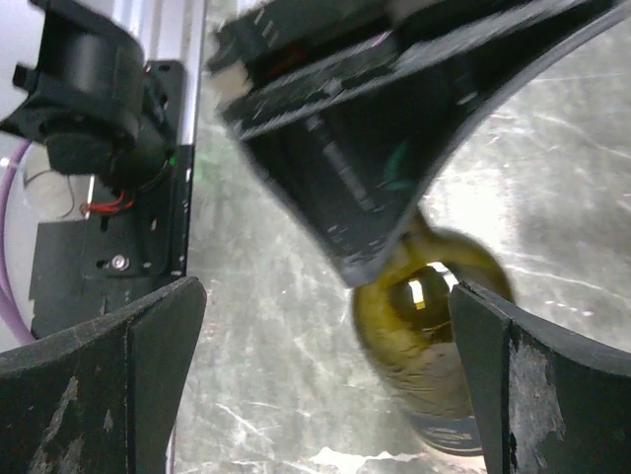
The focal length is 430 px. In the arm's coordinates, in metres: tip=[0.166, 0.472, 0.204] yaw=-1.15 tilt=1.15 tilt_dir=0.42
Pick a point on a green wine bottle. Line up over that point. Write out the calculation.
Green wine bottle: pixel (400, 305)
Spot straight below the gripper: (338, 328)
Gap right in the picture ~ 0.028 m
Gap up in the picture ~ -0.003 m
Picture right, in the arm's axes = (cos(yaw), sin(yaw)) = (cos(-1.15), sin(-1.15)) = (0.408, -0.913)
Picture up, in the arm's axes = (-sin(yaw), cos(yaw)) = (0.913, 0.408)
Move = gap right * picture right + gap up * picture up = 0.028 * (0.408, -0.913) + (-0.003) * (0.913, 0.408) = (0.009, -0.027) m
New position = tip + move = (0.166, 0.472) + (0.009, -0.027) = (0.175, 0.445) m
Distance to move = sqrt(0.009**2 + (-0.027)**2) = 0.028 m
Lined up already (within 0.02 m)? 0.028 >= 0.02, so no
